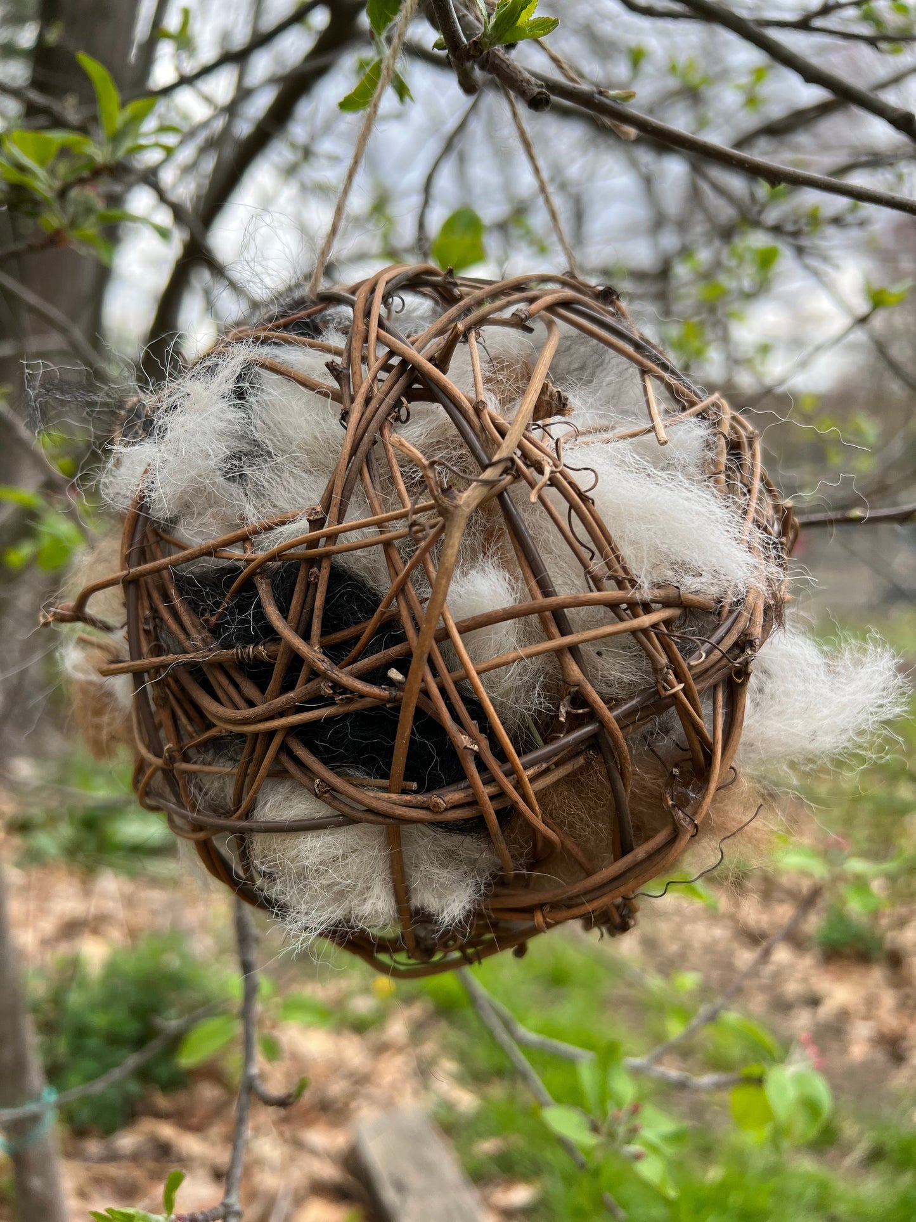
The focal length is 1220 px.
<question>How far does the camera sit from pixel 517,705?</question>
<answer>About 25.8 centimeters.</answer>
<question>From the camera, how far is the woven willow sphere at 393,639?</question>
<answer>About 26.4 centimeters.</answer>
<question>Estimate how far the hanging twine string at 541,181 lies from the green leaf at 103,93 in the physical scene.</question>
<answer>About 17.0 centimeters.</answer>
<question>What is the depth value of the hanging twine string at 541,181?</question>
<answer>About 29.4 centimeters.</answer>
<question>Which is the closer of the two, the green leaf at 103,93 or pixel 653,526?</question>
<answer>Pixel 653,526.</answer>
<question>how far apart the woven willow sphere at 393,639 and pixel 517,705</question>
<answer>About 3.0 centimeters.</answer>
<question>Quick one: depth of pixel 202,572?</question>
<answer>About 27.6 centimeters.</answer>
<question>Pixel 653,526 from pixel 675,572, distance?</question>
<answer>About 1.1 centimeters.</answer>
